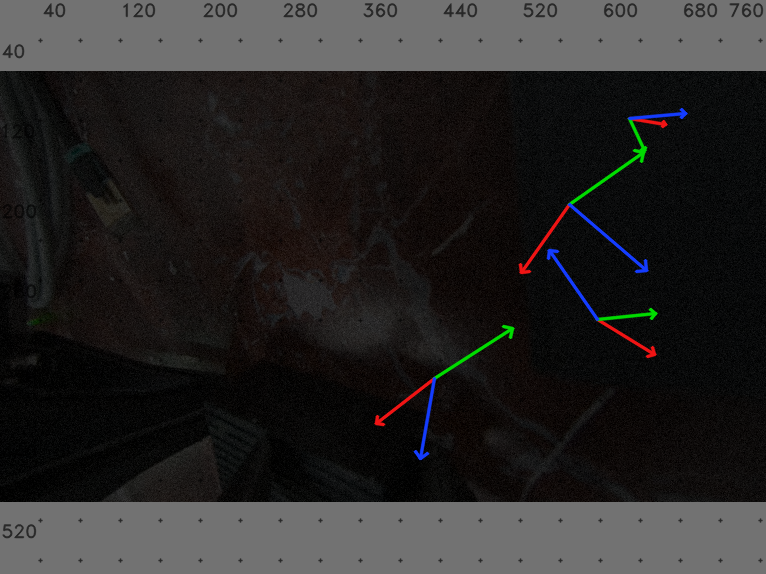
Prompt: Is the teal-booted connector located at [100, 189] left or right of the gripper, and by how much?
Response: Lining my fingers up with the teal-booted connector located at [100, 189] takes a sideways move of 9.6 cm left.

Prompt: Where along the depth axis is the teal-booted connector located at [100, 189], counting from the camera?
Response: From where the picture was taken, the teal-booted connector located at [100, 189] is about 13.6 cm away.

